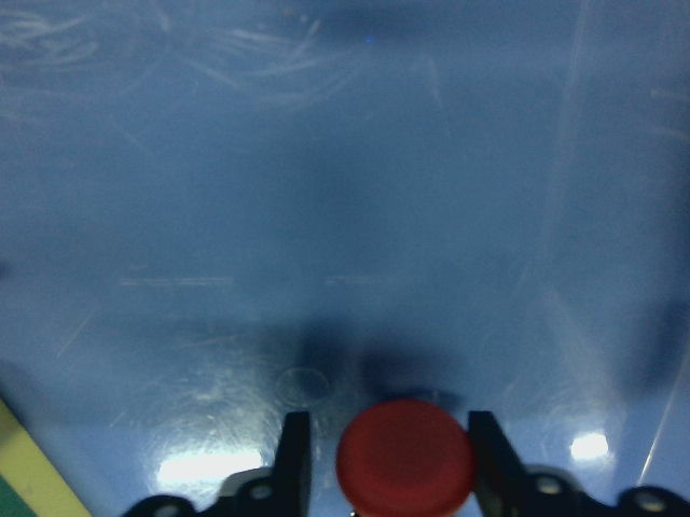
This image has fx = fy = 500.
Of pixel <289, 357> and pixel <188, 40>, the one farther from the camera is pixel <289, 357>.
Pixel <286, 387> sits 6.0 inches from the camera.
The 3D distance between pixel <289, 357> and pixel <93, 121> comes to 3.2 inches.
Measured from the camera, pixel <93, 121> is 4.4 inches away.
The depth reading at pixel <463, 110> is 4.4 inches.
